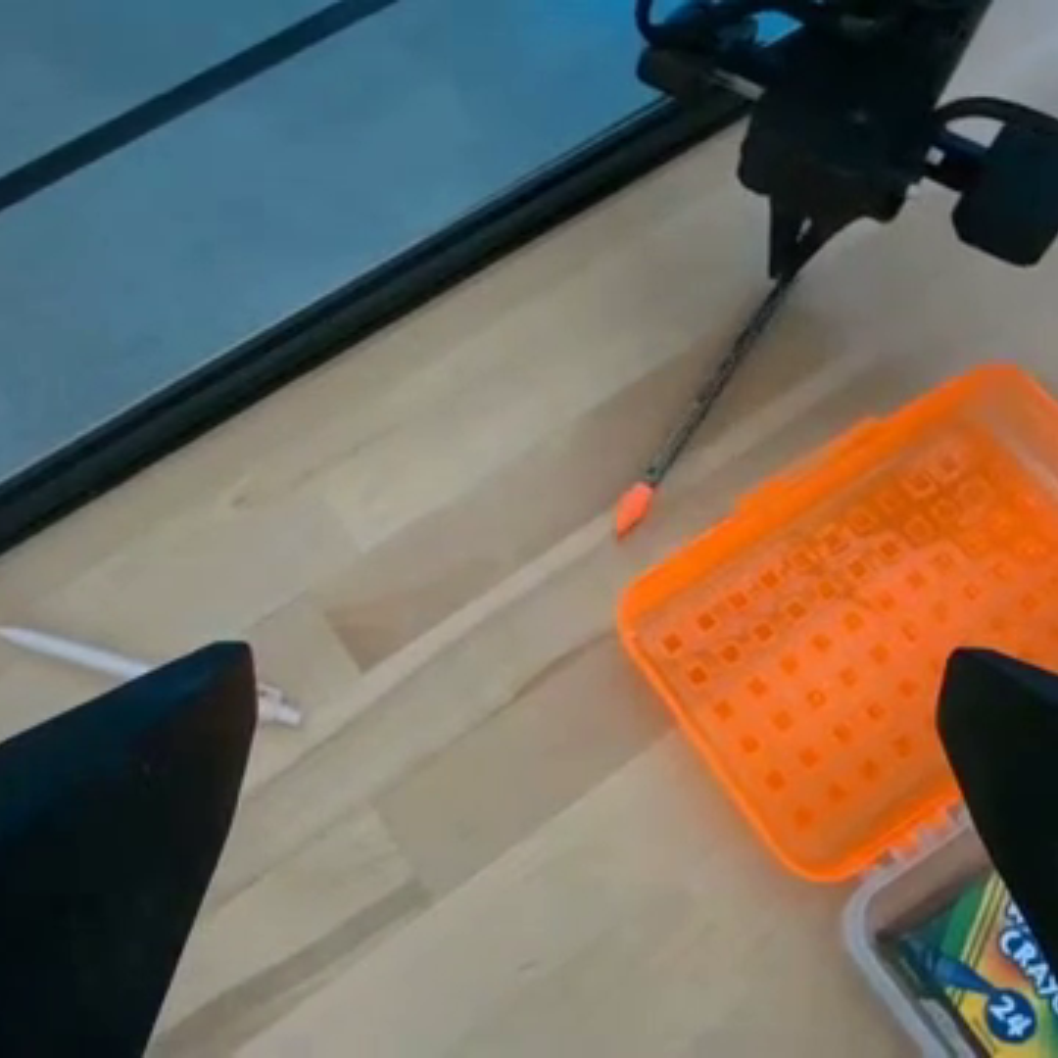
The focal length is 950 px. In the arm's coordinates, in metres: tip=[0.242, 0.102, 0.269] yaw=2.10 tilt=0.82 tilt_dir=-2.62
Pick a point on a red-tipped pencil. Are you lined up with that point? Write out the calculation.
Red-tipped pencil: at (709, 395)
Going straight down, the gripper lands at: (532, 929)
Error right in the picture: about 0.086 m
Error up in the picture: about 0.235 m
Picture right, in the arm's axes = (cos(yaw), sin(yaw)) = (cos(2.10), sin(2.10)) = (-0.505, 0.863)
Picture up, in the arm's axes = (-sin(yaw), cos(yaw)) = (-0.863, -0.505)
Move = error right * picture right + error up * picture up = 0.086 * (-0.505, 0.863) + 0.235 * (-0.863, -0.505) = (-0.246, -0.044) m
Target = tip + move = (0.242, 0.102) + (-0.246, -0.044) = (-0.004, 0.058) m
Distance to move = sqrt((-0.246)^2 + (-0.044)^2) = 0.250 m
Lined up (within 0.02 m)? 0.250 >= 0.02, so no
